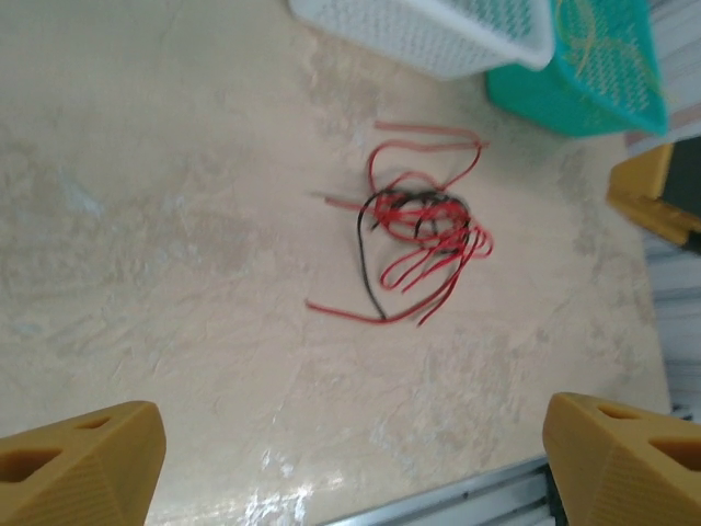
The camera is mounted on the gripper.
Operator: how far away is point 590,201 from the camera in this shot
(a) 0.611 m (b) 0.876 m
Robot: (a) 0.611 m
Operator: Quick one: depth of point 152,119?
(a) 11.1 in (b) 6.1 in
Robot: (a) 11.1 in
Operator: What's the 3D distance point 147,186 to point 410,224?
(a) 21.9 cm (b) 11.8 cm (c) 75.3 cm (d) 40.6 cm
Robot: (a) 21.9 cm
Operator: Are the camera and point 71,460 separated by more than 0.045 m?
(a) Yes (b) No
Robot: (a) Yes
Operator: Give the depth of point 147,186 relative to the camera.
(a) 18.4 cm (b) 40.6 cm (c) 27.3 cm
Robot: (c) 27.3 cm
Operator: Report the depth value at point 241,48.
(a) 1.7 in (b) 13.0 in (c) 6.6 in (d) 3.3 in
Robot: (b) 13.0 in
